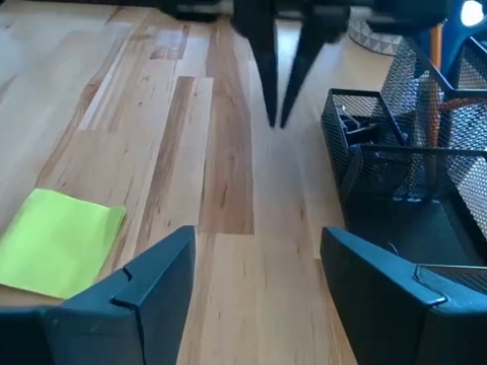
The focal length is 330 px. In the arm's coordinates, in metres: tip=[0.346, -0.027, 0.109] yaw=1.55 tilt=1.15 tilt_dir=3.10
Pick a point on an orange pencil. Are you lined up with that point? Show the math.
Orange pencil: pixel (434, 61)
Where the gripper would land if lowered vertically: (238, 356)
Error right in the image ≈ 0.146 m
Error up in the image ≈ 0.181 m
Image right, in the arm's axes = (cos(yaw), sin(yaw)) = (cos(1.55), sin(1.55)) = (0.021, 1.000)
Image up, in the arm's axes = (-sin(yaw), cos(yaw)) = (-1.000, 0.021)
Move = error right * image right + error up * image up = 0.146 * (0.021, 1.000) + 0.181 * (-1.000, 0.021) = (-0.178, 0.150) m
Goal = tip + move = (0.346, -0.027) + (-0.178, 0.150) = (0.168, 0.123) m
Length of the move = sqrt((-0.178)^2 + 0.150^2) = 0.233 m
Lined up (within 0.02 m)? 0.233 >= 0.02, so no
